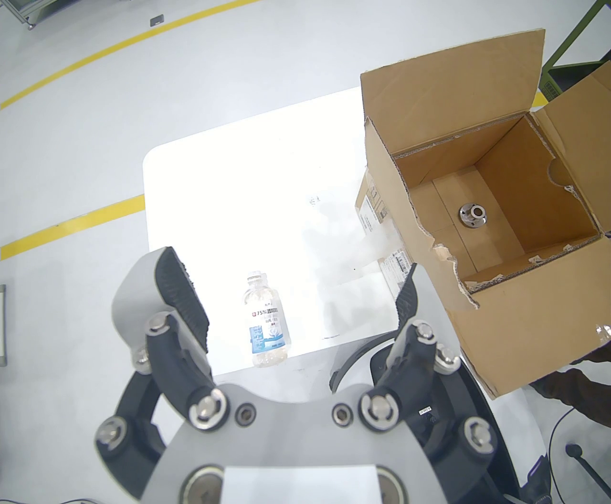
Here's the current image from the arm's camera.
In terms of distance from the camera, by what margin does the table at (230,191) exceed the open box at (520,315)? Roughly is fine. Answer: 25cm
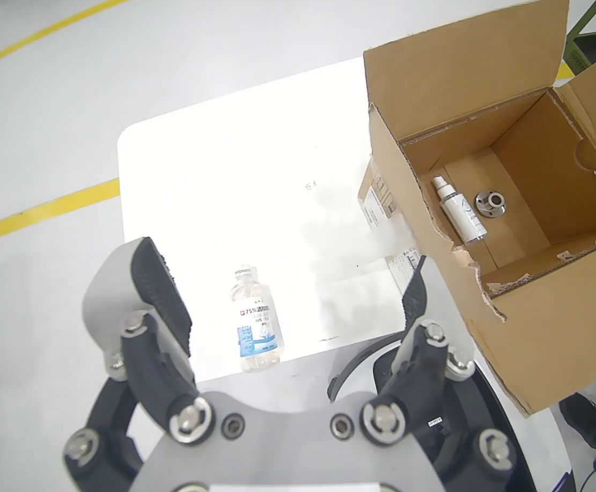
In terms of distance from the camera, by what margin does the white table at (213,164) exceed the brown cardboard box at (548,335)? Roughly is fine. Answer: 26cm
